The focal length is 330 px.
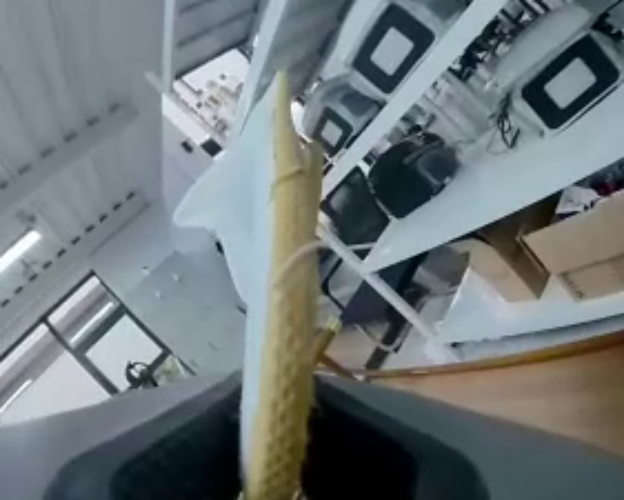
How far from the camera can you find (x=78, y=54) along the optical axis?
172.5 cm

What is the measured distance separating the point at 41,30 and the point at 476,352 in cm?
289.2

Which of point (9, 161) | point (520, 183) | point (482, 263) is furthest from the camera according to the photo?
point (9, 161)

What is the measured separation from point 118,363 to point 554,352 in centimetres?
467.2

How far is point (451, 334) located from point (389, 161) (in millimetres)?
773

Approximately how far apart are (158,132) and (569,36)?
132.49 inches

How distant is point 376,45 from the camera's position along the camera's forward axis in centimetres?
79.8

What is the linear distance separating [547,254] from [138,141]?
3.440m

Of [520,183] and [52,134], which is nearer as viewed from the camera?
[520,183]

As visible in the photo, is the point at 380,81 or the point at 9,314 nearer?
the point at 380,81

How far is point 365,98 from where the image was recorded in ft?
3.835

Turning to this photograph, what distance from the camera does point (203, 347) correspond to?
371.7 centimetres

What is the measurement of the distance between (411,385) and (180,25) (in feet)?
4.601

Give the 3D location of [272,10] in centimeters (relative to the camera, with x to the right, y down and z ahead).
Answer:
(-9.6, -64.1, 76.1)

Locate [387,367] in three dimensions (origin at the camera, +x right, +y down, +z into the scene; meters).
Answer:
(0.453, 0.703, 1.976)

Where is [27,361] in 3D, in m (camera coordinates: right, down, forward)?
(-3.582, 1.543, 3.387)

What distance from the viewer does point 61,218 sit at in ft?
10.015

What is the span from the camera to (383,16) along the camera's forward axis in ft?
2.379

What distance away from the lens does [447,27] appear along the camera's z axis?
0.682 meters

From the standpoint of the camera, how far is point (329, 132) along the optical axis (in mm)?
1288

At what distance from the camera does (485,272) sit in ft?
3.784

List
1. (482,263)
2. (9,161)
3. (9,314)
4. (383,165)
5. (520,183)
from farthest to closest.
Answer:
1. (9,314)
2. (9,161)
3. (383,165)
4. (482,263)
5. (520,183)
